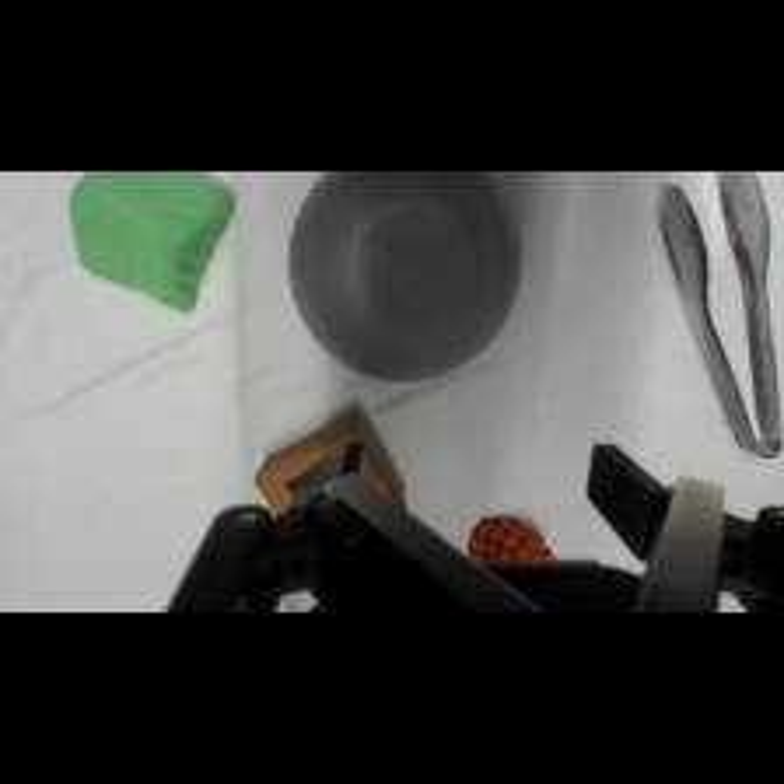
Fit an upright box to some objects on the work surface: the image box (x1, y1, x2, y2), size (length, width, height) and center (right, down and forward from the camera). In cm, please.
- gray bowl: [290, 172, 522, 382], [15.0, 13.2, 6.7], [1.0, -7.6, 29.7] cm

